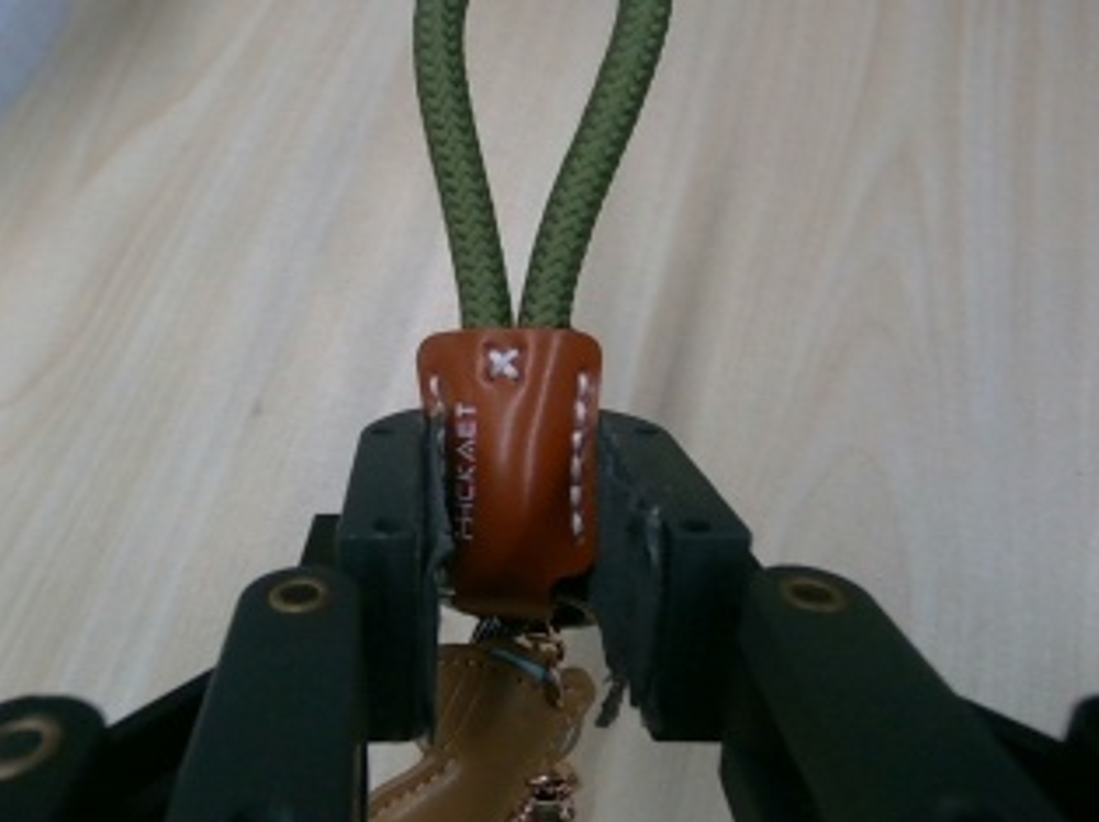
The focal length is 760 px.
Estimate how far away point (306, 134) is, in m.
0.194
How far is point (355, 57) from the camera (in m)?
0.201
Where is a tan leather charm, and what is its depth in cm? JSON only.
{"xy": [505, 379], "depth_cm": 9.4}
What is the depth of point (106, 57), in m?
0.210
